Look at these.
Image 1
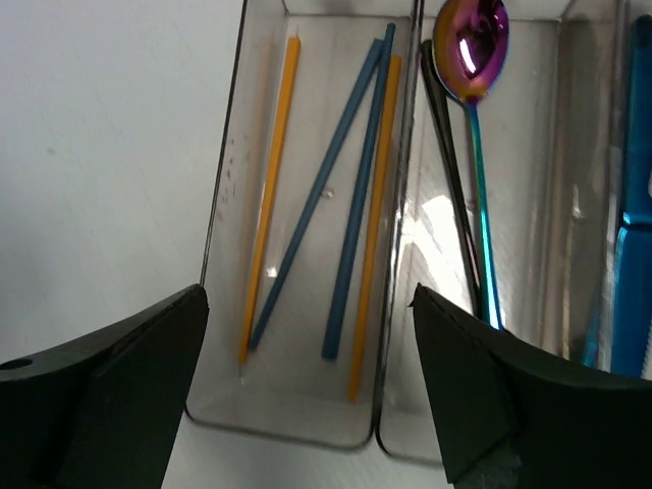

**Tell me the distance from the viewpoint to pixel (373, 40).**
Along the camera's viewing axis, pixel (373, 40) is 23.1 cm out.

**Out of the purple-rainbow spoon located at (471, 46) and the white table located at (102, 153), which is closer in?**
Between the white table located at (102, 153) and the purple-rainbow spoon located at (471, 46), the nearer to the camera turns out to be the purple-rainbow spoon.

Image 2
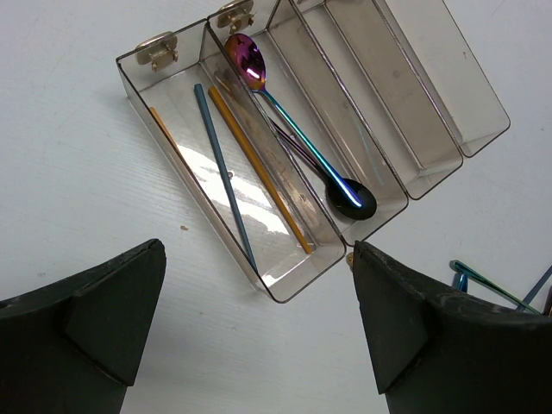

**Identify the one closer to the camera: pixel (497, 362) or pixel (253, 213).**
Comparing how far pixel (497, 362) and pixel (253, 213) are from the camera, the nearer is pixel (497, 362).

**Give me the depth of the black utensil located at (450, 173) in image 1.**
The scene depth at the black utensil located at (450, 173) in image 1 is 21.3 cm.

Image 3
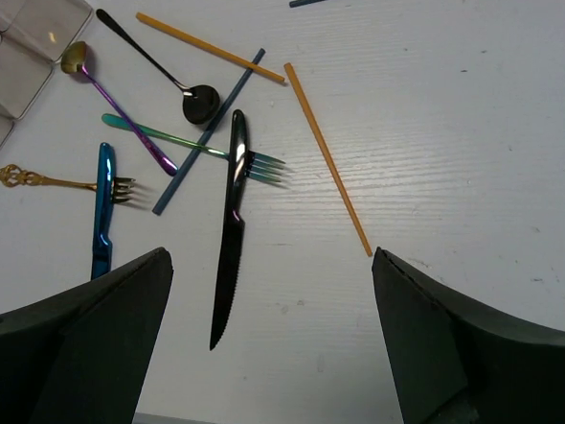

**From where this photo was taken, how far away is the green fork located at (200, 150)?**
The z-distance from the camera to the green fork located at (200, 150) is 36.0 cm.

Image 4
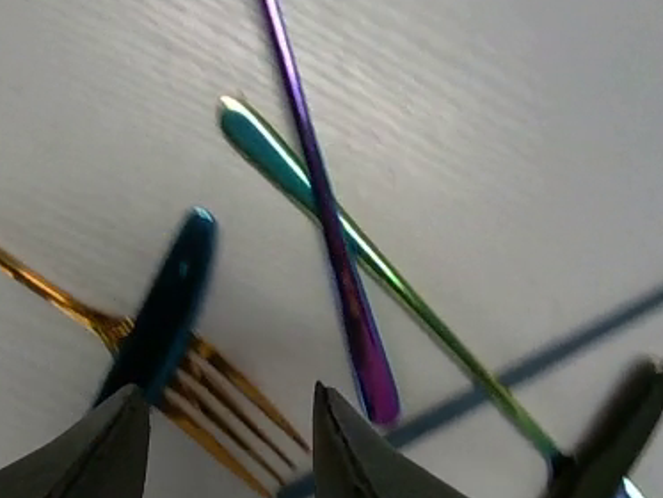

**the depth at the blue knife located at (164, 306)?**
The distance from the camera to the blue knife located at (164, 306) comes out to 20.5 cm.

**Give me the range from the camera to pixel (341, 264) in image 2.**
Pixel (341, 264) in image 2 is at a depth of 35.4 cm.

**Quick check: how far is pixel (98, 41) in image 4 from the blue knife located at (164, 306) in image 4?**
The real-world distance between pixel (98, 41) in image 4 and the blue knife located at (164, 306) in image 4 is approximately 7.8 cm.

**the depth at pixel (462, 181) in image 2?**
Relative to the camera, pixel (462, 181) in image 2 sits at a depth of 40.7 cm.

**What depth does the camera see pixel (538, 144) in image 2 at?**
Pixel (538, 144) in image 2 appears at a camera distance of 44.8 cm.

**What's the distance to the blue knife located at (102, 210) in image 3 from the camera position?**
Measured from the camera, the blue knife located at (102, 210) in image 3 is 37.6 cm away.

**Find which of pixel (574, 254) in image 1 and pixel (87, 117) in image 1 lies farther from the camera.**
Between pixel (87, 117) in image 1 and pixel (574, 254) in image 1, the one that lies farther from the camera is pixel (87, 117) in image 1.

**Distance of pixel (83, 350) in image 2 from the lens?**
In camera coordinates, pixel (83, 350) in image 2 has a depth of 8.5 cm.

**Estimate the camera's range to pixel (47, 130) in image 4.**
The z-distance from the camera to pixel (47, 130) in image 4 is 20.0 cm.

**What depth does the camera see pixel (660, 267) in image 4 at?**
The scene depth at pixel (660, 267) in image 4 is 22.5 cm.

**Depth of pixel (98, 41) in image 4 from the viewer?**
The estimated depth of pixel (98, 41) in image 4 from the camera is 20.0 cm.

